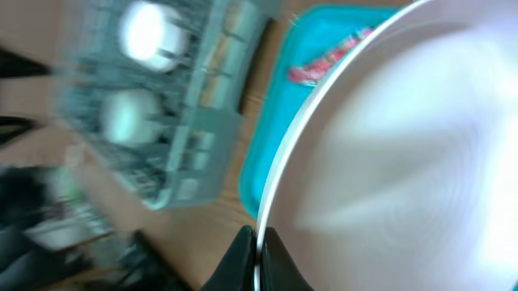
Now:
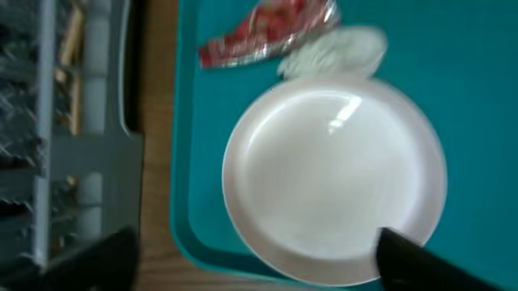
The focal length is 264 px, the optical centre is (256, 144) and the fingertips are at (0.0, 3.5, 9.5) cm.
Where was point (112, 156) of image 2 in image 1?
[221, 125]
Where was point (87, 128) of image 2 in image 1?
[212, 105]
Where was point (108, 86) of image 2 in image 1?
[231, 83]
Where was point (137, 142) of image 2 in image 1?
[238, 120]
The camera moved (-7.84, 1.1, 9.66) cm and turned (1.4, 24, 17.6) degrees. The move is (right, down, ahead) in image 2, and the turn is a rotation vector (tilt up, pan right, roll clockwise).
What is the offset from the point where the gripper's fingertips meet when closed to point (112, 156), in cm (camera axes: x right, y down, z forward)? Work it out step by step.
Same point in image 1: (221, 125)
Lens distortion: small
Corrected for the turn = (221, 125) rotated by (-1.4, -24, -17.6) degrees = (92, 161)
Disparity in x = 92 − 112 = -20 px
Pixels from centre = 92 − 256 = -164 px
Depth = (focal length × move right − pixels from centre × move ahead) ÷ disparity = (264 × (-7.84) − (-164) × 9.66) ÷ (-20) = (-2069.76 − (-1584.24)) ÷ (-20) = -485.52 ÷ (-20) = 24.3 cm
Right of the camera ≈ -13.5 cm
Down from the camera ≈ 1.1 cm
From the fingertips = (right, down, depth) − fingertips = (-13.5, 1.1, 24.3) − (0.0, 3.5, 9.5) = (-13.5, -2.4, 14.8) cm
If I closed now, would that point be between the fingertips? no
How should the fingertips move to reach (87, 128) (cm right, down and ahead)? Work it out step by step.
Same point in image 1: (212, 105)
Lens distortion: small, but the parallax is too slight for a reliable depth
Depth by eye ≈ 22.2 cm
Right of the camera ≈ -14.5 cm
Down from the camera ≈ -1.3 cm
From the fingertips = (right, down, depth) − fingertips = (-14.5, -1.3, 22.2) − (0.0, 3.5, 9.5) = (-14.5, -4.8, 12.7) cm
If I closed now, would that point be between the fingertips? no
